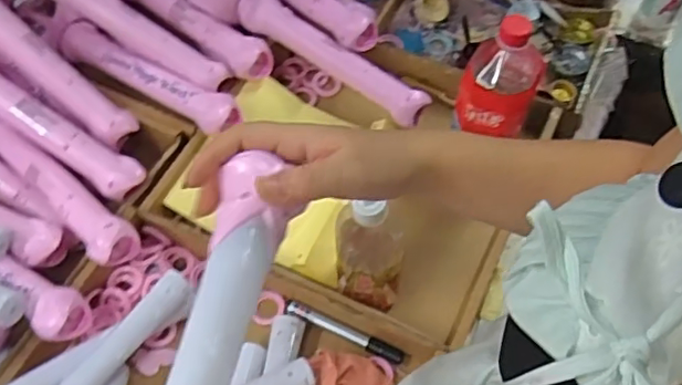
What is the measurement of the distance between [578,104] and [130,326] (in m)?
0.578

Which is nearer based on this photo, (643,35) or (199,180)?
(199,180)

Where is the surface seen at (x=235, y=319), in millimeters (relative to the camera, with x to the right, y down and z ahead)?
(-53, 64, 328)

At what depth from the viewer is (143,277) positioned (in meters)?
0.716

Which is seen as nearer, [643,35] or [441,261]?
[441,261]

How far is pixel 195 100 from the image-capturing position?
0.755m

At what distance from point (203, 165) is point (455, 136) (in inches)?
6.22

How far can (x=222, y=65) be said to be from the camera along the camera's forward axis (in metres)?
0.790

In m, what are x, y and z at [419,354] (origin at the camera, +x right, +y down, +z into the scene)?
(0.082, 0.168, 0.667)

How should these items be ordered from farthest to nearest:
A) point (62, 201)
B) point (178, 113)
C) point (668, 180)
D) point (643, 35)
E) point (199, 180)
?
point (643, 35), point (178, 113), point (62, 201), point (199, 180), point (668, 180)

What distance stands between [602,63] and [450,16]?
21.8 centimetres

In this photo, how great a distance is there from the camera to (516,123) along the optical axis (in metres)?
0.673

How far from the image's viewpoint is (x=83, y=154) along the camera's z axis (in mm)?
717

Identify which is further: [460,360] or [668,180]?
[460,360]

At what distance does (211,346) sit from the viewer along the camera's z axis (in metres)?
0.315

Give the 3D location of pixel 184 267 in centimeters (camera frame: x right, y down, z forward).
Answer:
(-17.4, 8.3, 73.0)

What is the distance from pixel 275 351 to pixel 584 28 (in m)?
0.610

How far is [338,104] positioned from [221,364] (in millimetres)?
566

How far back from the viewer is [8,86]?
2.377 feet

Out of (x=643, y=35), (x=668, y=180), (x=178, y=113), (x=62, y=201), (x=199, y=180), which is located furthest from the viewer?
(x=643, y=35)

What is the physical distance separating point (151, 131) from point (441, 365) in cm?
50.2

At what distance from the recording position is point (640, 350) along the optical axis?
0.210m

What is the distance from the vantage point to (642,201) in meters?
0.286
